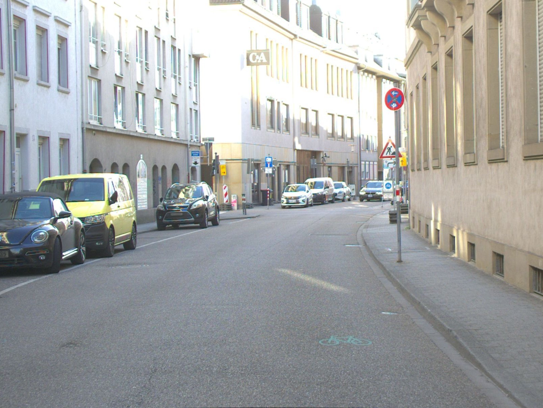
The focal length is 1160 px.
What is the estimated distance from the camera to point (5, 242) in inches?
795

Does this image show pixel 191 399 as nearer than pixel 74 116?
Yes

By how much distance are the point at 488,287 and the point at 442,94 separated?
10772 mm

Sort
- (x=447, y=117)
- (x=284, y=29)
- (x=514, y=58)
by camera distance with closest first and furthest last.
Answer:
1. (x=514, y=58)
2. (x=447, y=117)
3. (x=284, y=29)

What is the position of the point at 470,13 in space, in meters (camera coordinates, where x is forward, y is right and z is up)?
(20.17, 3.45, 3.28)

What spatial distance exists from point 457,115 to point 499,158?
19.1 feet

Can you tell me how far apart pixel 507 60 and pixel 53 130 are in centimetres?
1889

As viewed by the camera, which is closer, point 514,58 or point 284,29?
point 514,58

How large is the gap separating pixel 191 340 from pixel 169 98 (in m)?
39.8

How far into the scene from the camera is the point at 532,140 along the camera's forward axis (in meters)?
14.9

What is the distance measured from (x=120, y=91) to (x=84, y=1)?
5.16 m

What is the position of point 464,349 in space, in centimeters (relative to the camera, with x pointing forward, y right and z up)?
(1102, 183, -136)

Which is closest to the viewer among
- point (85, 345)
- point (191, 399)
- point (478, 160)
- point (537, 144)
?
point (191, 399)

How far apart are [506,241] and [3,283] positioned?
7.90 meters

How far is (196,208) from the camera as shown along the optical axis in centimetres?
4193

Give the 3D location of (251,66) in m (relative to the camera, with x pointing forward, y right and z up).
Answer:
(70.87, -1.20, 8.31)

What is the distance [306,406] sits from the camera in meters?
8.04

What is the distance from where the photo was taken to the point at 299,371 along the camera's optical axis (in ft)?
31.1

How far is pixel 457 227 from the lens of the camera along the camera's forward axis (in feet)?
76.4

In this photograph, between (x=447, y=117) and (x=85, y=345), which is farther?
(x=447, y=117)

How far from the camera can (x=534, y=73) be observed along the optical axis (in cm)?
1465

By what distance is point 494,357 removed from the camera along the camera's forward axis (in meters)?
10.0

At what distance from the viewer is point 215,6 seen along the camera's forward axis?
189 ft
